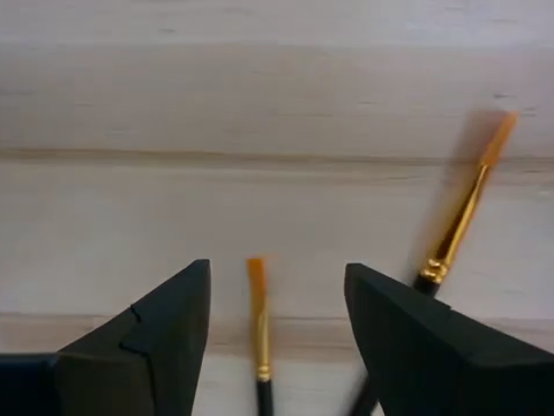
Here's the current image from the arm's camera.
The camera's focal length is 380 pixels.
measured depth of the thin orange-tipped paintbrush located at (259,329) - 0.129 metres
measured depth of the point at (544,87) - 0.113 metres
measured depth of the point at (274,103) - 0.108 metres
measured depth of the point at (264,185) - 0.115 metres
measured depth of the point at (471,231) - 0.125 metres
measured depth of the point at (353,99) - 0.109 metres
